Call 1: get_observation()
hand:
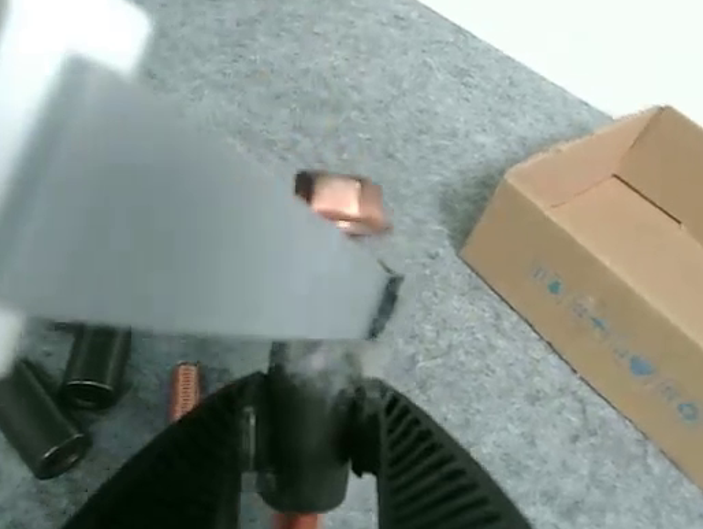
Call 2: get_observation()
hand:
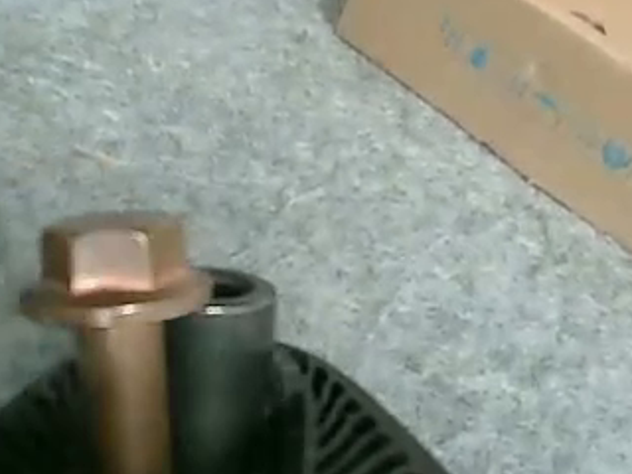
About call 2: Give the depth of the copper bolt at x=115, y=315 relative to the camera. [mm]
Approximately 87 mm
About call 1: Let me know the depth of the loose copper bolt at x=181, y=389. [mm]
Approximately 205 mm
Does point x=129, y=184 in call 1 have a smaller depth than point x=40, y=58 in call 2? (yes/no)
Yes
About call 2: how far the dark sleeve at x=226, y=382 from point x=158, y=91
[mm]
Approximately 156 mm
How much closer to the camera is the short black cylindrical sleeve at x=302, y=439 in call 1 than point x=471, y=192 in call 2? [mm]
139 mm
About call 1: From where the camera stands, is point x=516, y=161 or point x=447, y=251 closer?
Point x=447, y=251
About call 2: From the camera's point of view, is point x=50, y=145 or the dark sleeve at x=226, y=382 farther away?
Point x=50, y=145
